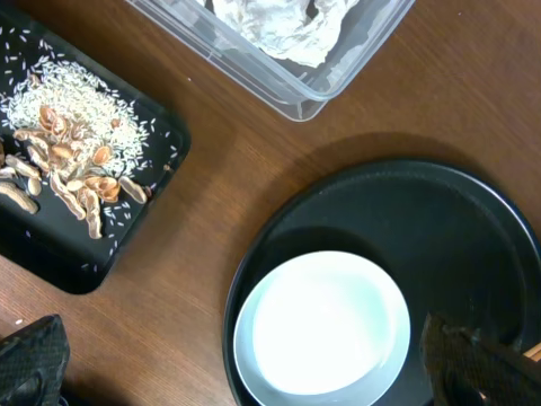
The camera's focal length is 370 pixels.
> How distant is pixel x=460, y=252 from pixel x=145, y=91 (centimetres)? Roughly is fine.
about 37 centimetres
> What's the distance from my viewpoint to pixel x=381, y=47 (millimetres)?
about 382 millimetres
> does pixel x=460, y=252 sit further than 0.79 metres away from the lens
no
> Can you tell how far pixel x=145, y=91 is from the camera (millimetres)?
about 344 millimetres
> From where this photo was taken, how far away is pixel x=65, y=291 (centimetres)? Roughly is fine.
about 33 centimetres
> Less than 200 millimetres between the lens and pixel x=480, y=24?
no
